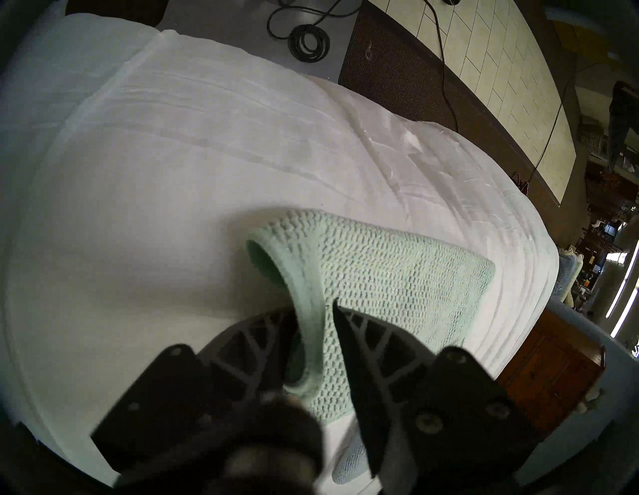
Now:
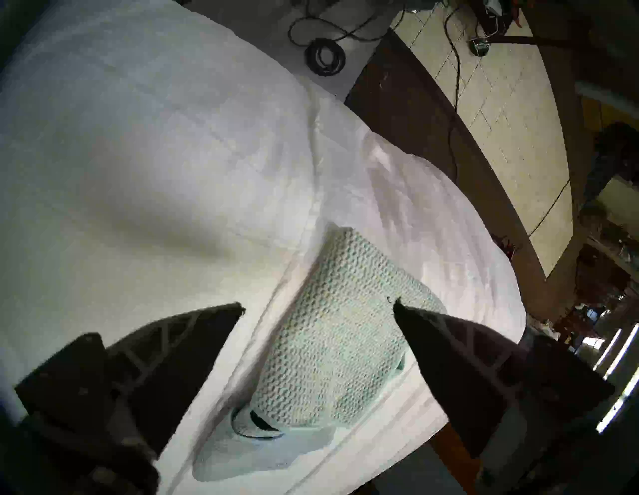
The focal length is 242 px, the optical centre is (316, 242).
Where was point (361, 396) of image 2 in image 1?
hidden
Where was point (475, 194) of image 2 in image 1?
[479, 139]
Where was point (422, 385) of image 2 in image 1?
[493, 340]
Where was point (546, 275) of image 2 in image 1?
[559, 200]
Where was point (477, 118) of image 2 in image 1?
[464, 64]
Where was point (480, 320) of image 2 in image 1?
[530, 270]
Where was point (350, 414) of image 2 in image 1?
hidden
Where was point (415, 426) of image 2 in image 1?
hidden
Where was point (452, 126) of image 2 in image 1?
[443, 77]
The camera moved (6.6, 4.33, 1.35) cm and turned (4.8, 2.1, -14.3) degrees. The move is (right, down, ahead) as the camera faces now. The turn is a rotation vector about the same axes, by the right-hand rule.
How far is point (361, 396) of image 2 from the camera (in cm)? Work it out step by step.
Same point in image 1: hidden, so can't triangulate
Depth by eye ≈ 21.8 cm
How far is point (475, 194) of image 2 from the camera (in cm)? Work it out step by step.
Same point in image 1: (479, 139)
Lens distortion: too large to triangulate
Depth by eye ≈ 142.9 cm
